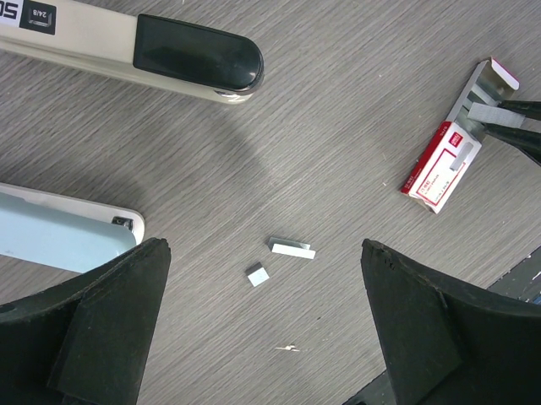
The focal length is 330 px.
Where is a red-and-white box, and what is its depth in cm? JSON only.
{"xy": [451, 151], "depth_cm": 26.9}
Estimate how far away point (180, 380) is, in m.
0.28
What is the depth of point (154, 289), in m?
0.13
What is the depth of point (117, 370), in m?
0.10
